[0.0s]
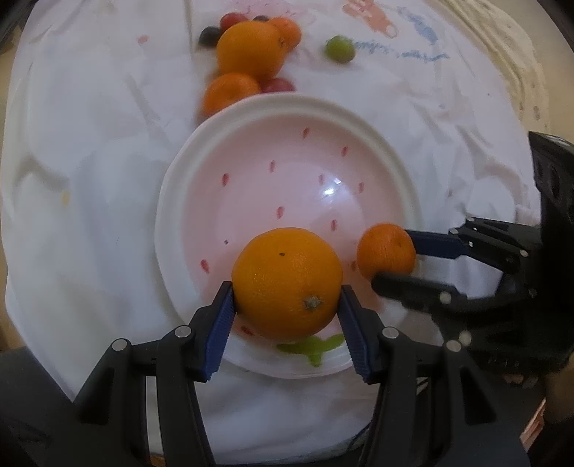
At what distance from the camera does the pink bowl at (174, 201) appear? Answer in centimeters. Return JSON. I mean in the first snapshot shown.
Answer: {"answer_cm": 12.3}
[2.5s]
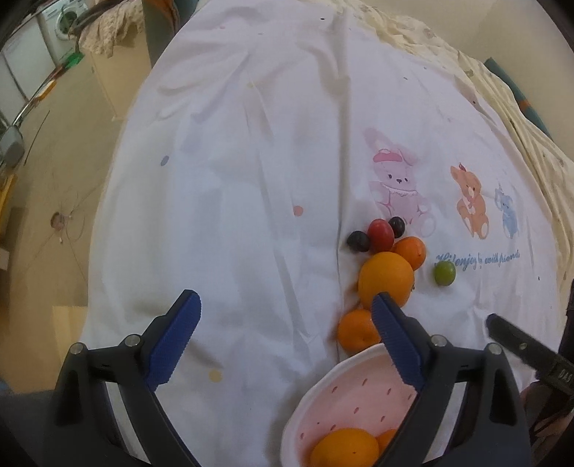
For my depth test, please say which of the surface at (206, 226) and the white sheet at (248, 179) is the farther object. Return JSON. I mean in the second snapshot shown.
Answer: {"answer": "white sheet at (248, 179)"}
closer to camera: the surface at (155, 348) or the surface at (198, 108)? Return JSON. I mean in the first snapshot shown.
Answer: {"answer": "surface at (155, 348)"}
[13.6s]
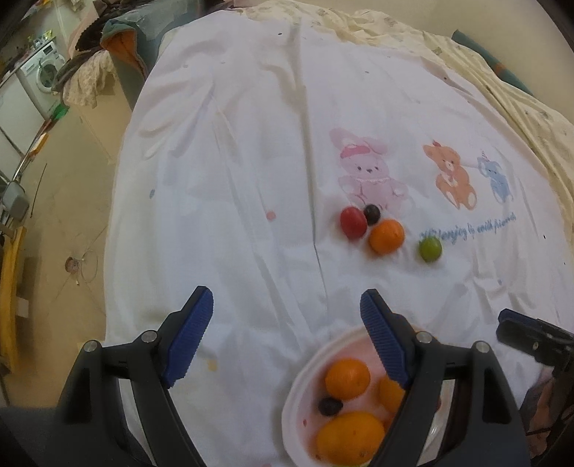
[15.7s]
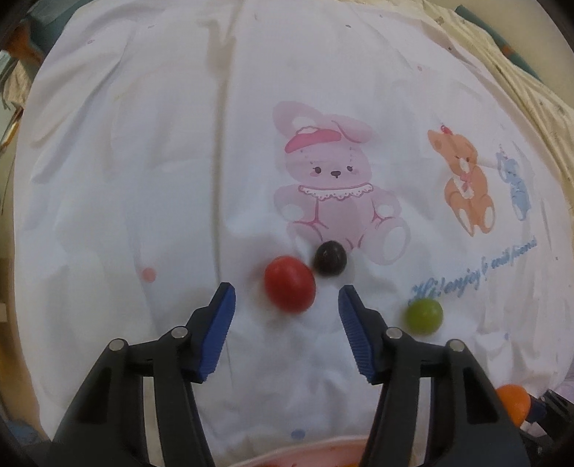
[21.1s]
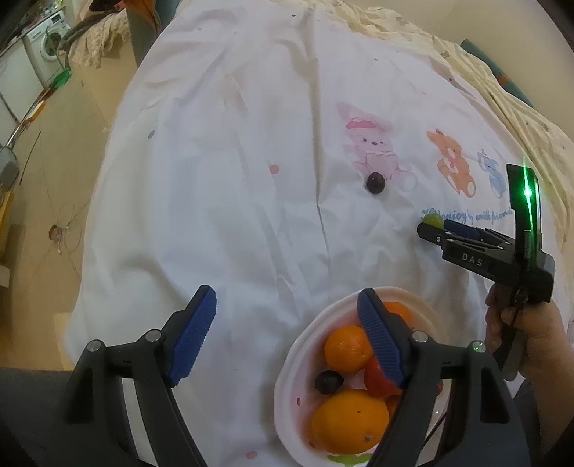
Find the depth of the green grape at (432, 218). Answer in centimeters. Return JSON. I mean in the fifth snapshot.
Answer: {"answer_cm": 23.7}
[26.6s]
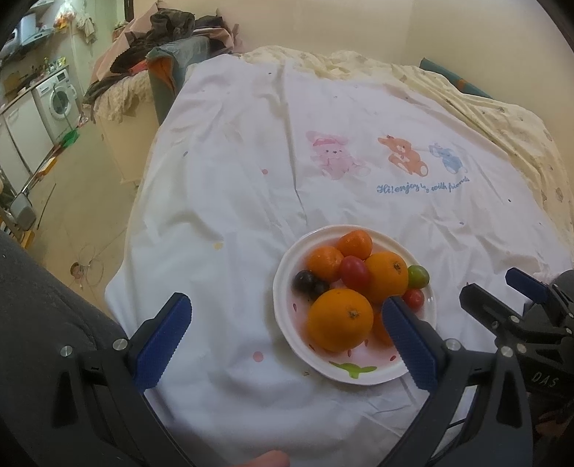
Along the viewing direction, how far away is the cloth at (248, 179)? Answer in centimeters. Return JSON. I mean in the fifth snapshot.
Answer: {"answer_cm": 21.5}
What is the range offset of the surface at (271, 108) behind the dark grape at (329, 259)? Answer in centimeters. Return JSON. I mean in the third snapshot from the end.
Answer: {"answer_cm": 3.0}
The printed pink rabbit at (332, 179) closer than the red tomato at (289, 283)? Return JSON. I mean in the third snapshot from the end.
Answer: {"answer": false}
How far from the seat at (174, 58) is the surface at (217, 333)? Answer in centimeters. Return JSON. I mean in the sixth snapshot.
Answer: {"answer_cm": 53.6}
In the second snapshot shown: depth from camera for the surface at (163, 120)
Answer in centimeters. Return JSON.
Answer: {"answer_cm": 19.8}
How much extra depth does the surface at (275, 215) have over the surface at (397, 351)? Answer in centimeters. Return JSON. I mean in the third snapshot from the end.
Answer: {"answer_cm": 9.9}
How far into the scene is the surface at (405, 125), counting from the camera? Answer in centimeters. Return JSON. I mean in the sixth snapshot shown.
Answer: {"answer_cm": 53.4}
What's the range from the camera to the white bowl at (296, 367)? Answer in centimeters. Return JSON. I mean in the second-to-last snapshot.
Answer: {"answer_cm": 15.6}
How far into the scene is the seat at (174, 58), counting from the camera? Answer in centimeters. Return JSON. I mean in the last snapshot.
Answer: {"answer_cm": 34.3}
